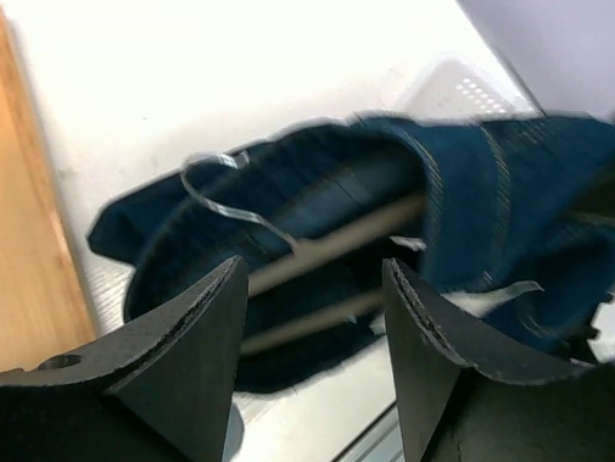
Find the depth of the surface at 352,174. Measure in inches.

9

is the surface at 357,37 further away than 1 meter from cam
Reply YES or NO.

NO.

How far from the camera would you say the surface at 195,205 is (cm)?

30

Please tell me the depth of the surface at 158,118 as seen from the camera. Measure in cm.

57

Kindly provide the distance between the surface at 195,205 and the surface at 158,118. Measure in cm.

31

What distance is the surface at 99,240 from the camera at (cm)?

51

